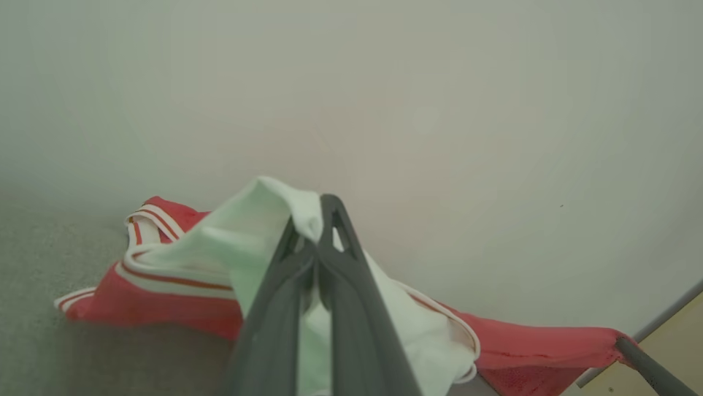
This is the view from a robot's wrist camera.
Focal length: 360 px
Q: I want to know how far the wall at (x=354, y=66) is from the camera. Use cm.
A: 37.3 centimetres or so.
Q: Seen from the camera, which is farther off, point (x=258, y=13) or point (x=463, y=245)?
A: Point (x=463, y=245) is the more distant one.
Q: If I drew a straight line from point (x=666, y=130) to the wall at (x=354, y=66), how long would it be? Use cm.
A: It's about 57.7 centimetres.
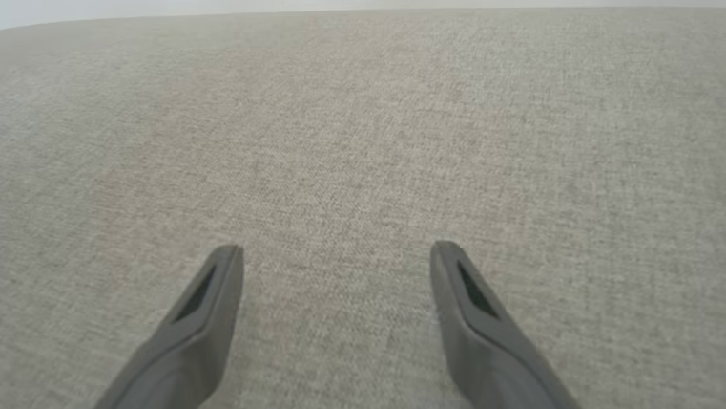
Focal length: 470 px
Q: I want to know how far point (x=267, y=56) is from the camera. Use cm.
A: 24.1 centimetres or so.
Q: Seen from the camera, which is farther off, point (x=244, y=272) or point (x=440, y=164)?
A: Point (x=440, y=164) is the more distant one.
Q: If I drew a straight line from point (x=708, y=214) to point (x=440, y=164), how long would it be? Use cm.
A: It's about 6.7 centimetres.
